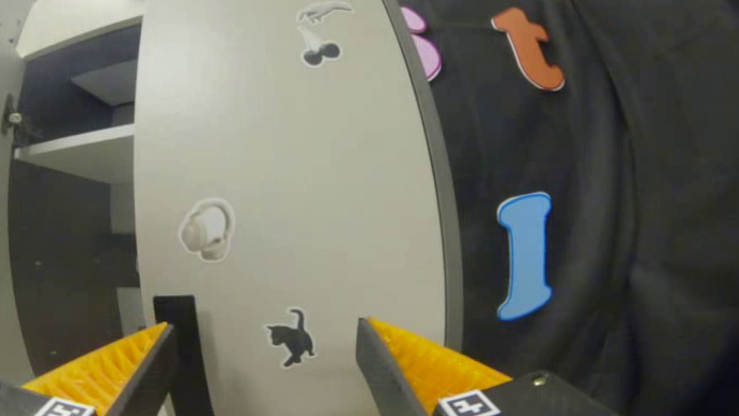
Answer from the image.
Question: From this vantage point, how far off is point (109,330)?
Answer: roughly 45 centimetres

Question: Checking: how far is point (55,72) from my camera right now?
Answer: roughly 32 centimetres

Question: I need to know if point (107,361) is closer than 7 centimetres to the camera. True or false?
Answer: false

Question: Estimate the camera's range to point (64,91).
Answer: roughly 37 centimetres

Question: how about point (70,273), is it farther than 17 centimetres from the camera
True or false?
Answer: true

